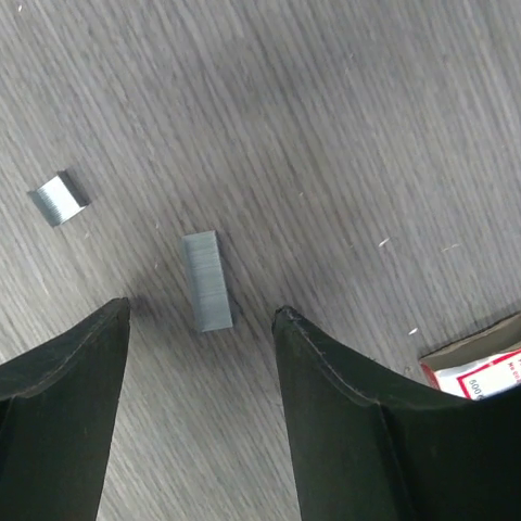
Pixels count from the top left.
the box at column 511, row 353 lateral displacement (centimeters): right by 10.3
